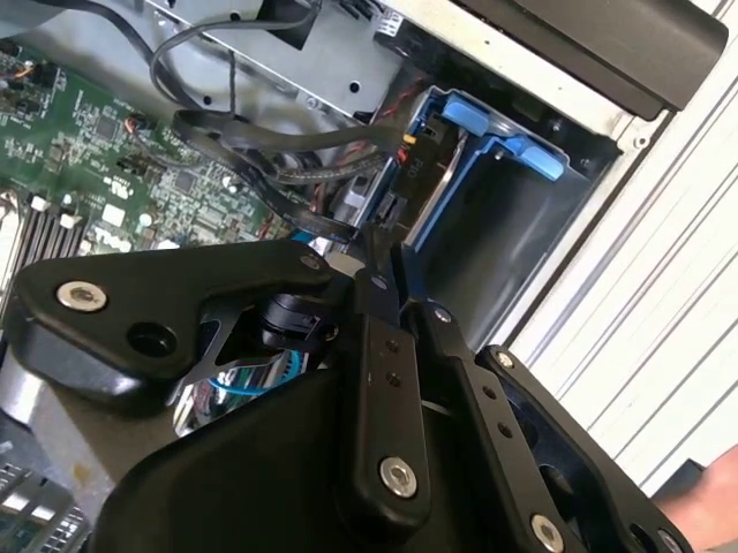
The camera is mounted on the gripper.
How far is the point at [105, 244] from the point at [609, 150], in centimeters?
They're about 32 centimeters apart.
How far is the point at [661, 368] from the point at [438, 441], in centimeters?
They're about 35 centimeters apart.
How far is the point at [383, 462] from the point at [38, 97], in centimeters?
They're about 35 centimeters apart.
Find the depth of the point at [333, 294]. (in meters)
Approximately 0.12 meters.
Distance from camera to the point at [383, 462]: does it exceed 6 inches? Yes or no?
no
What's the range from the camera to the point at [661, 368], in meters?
About 0.35 meters.
